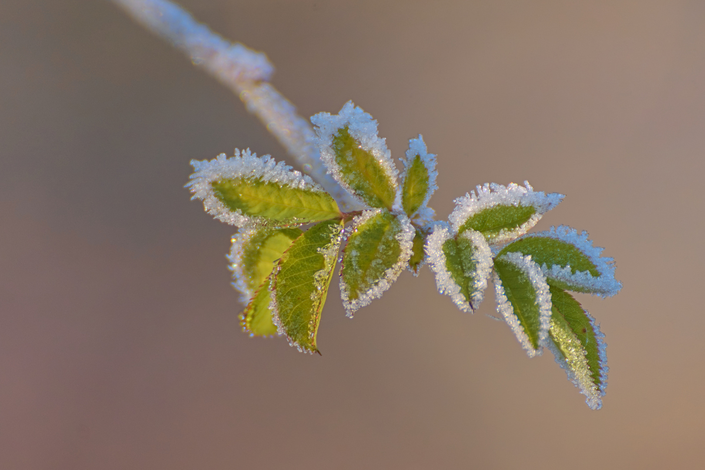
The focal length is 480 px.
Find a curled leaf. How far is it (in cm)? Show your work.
Position in the image: (259, 192)
Edges: (192, 178), (338, 209)
Apparent size = sqrt((338 - 192)^2 + (209 - 178)^2) = 149 px
True size: about 1.8 cm
Depth = focal length * true size / apparent size = 480 * 1.8 / 149 = 5.8 cm
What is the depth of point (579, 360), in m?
0.05
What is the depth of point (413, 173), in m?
0.06
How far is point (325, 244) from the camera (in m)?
0.06
